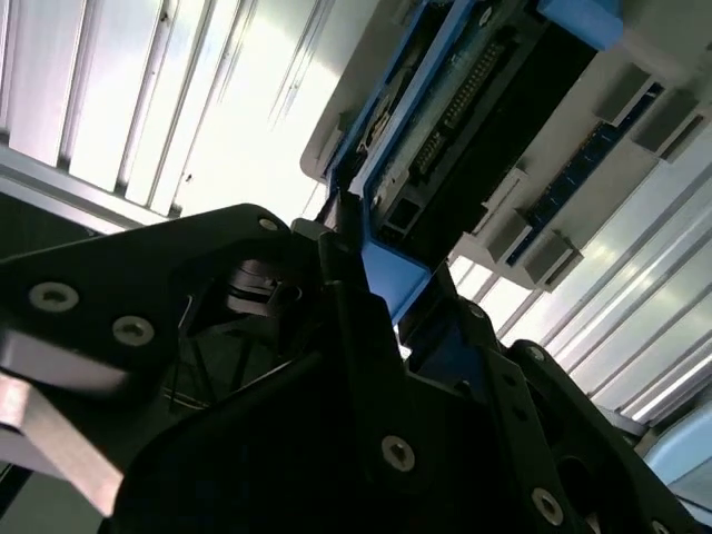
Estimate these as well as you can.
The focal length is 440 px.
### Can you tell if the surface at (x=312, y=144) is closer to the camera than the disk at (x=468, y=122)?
no

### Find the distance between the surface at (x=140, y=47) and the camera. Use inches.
10.5 in

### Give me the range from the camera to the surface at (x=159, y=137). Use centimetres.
29.4 cm

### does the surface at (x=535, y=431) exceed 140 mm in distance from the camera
no

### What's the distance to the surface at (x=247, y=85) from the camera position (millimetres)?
277 mm

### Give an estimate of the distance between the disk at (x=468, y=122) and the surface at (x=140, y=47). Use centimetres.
24.6 cm

